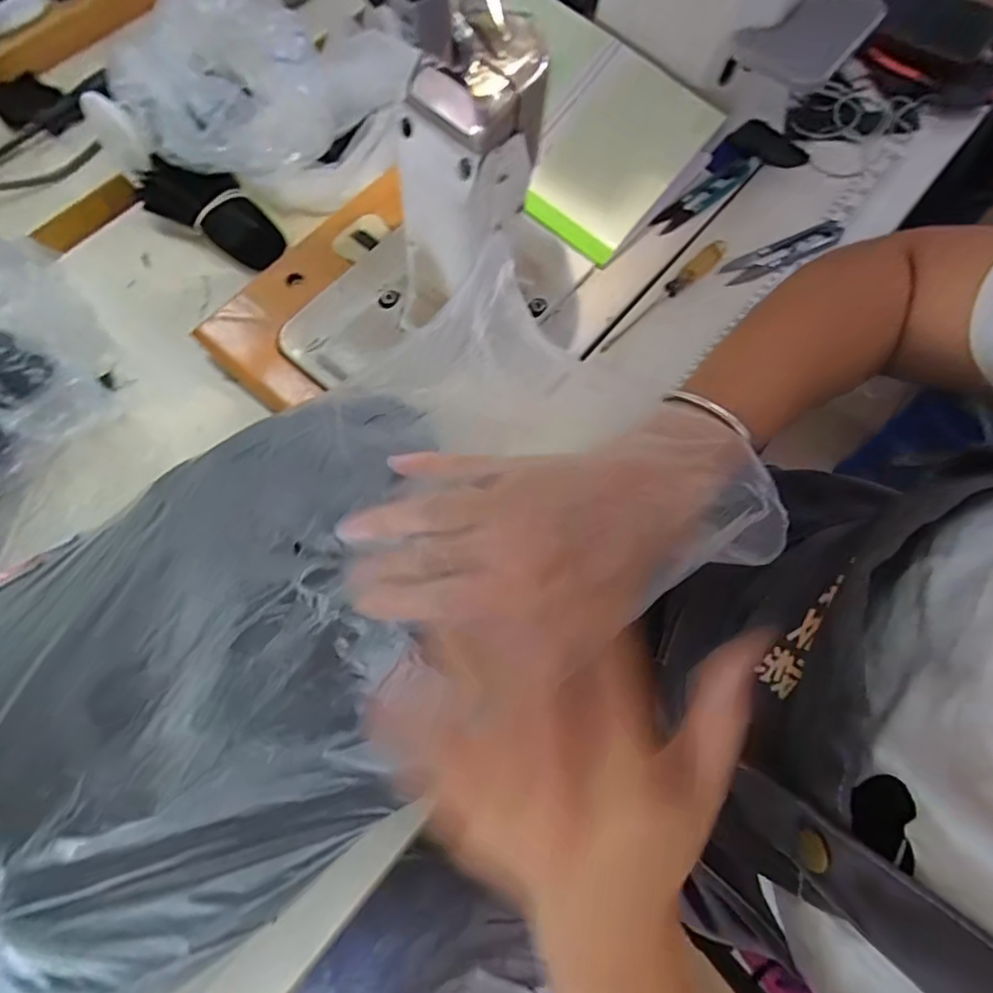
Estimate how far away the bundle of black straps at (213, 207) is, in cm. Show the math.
Edges: (145, 172), (284, 252)
Real span across the line of sight: about 13.0 cm
Span in pixels = sqrt((284 - 145)^2 + (252 - 172)^2) = 160 px
Focal length: about 560 px
Distance = focal length * real span / span in pixels = 560 * 13.0 / 160 = 45.5 cm
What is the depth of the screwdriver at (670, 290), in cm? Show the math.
Edges: (603, 353), (724, 242)
Real span across the line of sight: about 12.4 cm
Span in pixels = sqrt((724 - 603)^2 + (353 - 242)^2) = 164 px
Distance = focal length * real span / span in pixels = 560 * 12.4 / 164 = 42.3 cm
